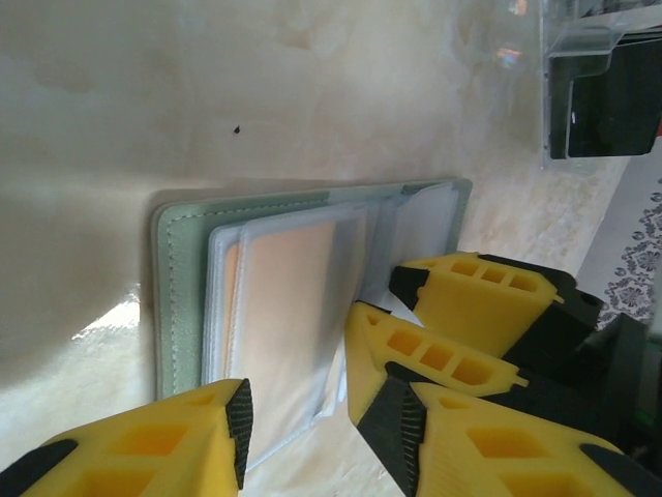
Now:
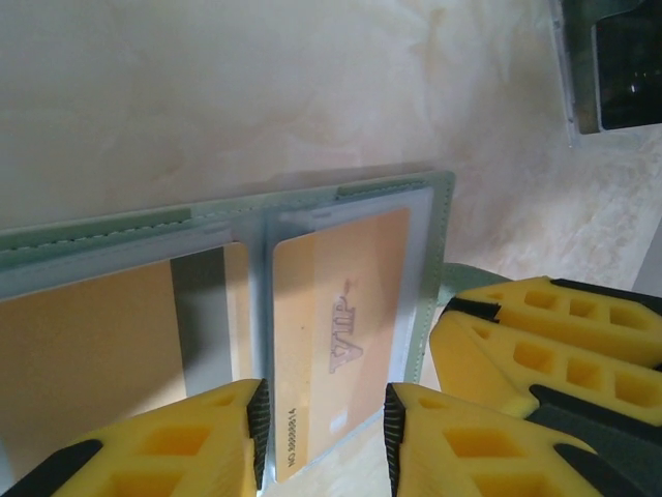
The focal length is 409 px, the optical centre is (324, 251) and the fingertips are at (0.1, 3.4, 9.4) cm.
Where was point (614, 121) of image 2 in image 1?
[577, 151]
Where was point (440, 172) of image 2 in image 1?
[462, 179]
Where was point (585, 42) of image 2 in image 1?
[564, 92]
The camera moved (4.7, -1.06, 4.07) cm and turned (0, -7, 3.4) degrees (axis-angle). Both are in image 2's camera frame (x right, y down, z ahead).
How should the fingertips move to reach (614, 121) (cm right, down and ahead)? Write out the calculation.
Same point in image 1: (577, 151)
Lens distortion: small
Without the rotation = (577, 151) rotated by (0, 7, -3.4) degrees = (645, 124)
Shift in x = 645 - 614 = 31 px
Pixels from centre = 645 - 324 = 321 px
Depth = (focal length × move right - pixels from centre × move ahead) / shift = (409 × 4.7 - 321 × 4.07) / 31 = (1922.3 - 1306.47) / 31 = 615.83 / 31 = 19.9 cm
Right of the camera ≈ 14.3 cm
Down from the camera ≈ -6.5 cm
Offset = (right, down, depth) - fingertips = (14.3, -6.5, 19.9) - (0.1, 3.4, 9.4) = (14.2, -9.9, 10.5) cm
Would the fingertips close on that exact spot? no
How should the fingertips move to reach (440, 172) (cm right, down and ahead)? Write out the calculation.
Same point in image 1: (462, 179)
Lens distortion: small
Without the rotation = (462, 179) rotated by (0, 7, -3.4) degrees = (515, 165)
Shift in x = 515 - 440 = 75 px
Pixels from centre = 515 - 324 = 191 px
Depth = (focal length × move right - pixels from centre × move ahead) / shift = (409 × 4.7 - 191 × 4.07) / 75 = (1922.3 - 777.37) / 75 = 1144.93 / 75 = 15.3 cm
Right of the camera = (x - centre x) × depth / focal length = (440 - 324) × 15.3 / 409 = 4.3 cm
Down from the camera = (y - centre y) × depth / focal length = (172 - 251) × 15.3 / 409 = -3.0 cm
Offset = (right, down, depth) - fingertips = (4.3, -3.0, 15.3) - (0.1, 3.4, 9.4) = (4.2, -6.4, 5.9) cm
Would the fingertips close on that exact spot? no
